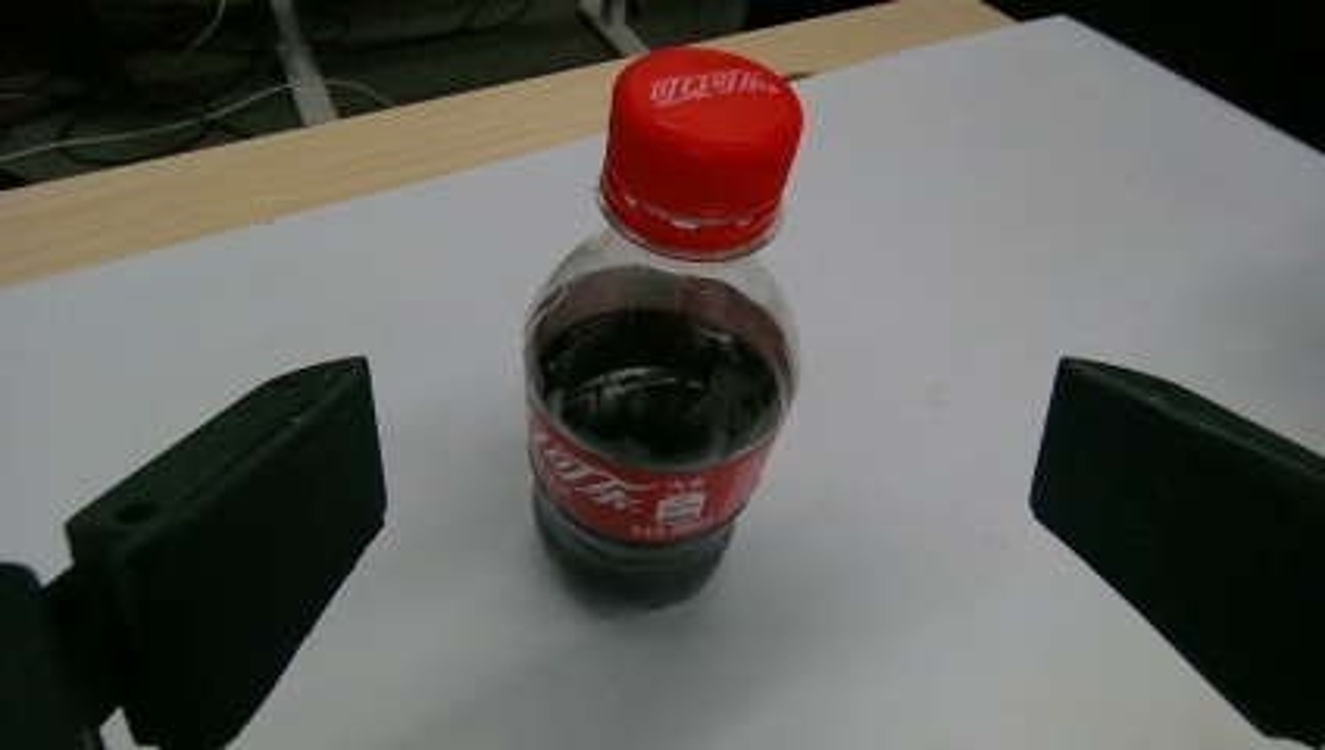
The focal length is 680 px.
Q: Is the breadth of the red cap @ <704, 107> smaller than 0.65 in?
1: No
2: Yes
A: 1
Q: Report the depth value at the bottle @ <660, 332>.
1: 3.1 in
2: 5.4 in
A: 2
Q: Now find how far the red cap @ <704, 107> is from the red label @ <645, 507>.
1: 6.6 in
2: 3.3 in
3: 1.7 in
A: 2
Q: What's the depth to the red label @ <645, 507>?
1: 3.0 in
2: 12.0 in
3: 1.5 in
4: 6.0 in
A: 4
